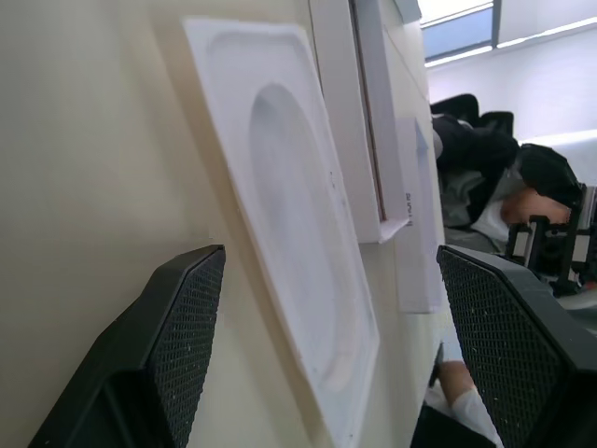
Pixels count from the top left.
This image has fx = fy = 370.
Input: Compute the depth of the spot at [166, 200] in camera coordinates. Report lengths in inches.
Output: 3.7 inches
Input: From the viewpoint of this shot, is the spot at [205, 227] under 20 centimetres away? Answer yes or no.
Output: yes
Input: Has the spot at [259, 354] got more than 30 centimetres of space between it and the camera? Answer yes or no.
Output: no
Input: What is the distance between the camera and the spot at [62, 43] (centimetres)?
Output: 7.5 centimetres
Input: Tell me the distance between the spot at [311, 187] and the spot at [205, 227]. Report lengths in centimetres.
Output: 7.2 centimetres
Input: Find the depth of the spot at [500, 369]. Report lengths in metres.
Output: 0.071 metres
